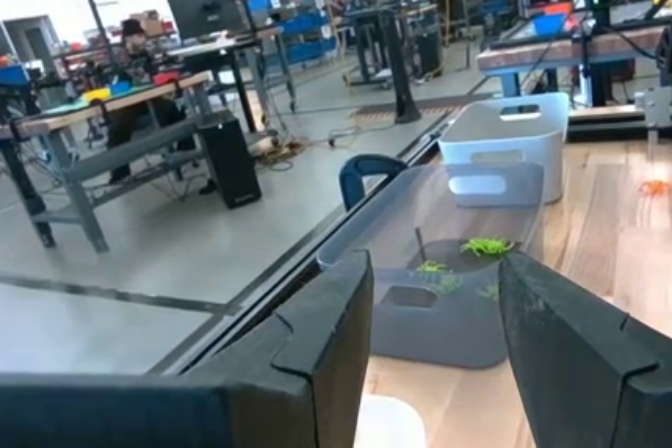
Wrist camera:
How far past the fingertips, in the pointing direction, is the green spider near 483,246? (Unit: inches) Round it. 13
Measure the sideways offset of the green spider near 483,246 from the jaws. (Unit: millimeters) 72 to the right
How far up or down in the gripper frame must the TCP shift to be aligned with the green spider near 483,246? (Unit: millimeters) 161 down
